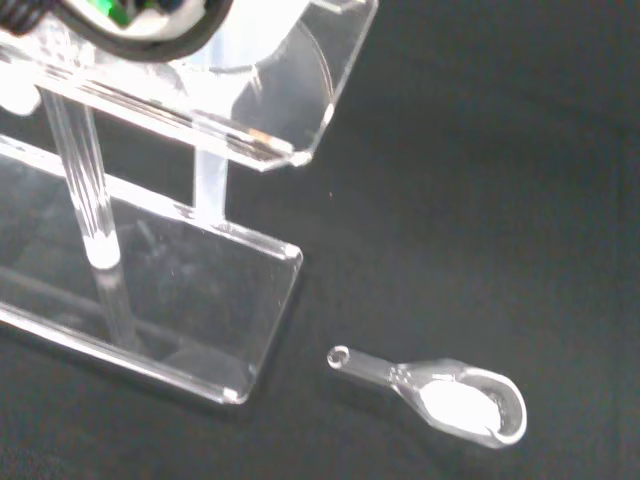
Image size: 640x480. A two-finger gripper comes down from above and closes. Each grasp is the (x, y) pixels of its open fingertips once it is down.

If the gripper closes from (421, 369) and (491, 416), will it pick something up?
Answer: No

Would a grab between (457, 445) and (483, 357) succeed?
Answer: Yes

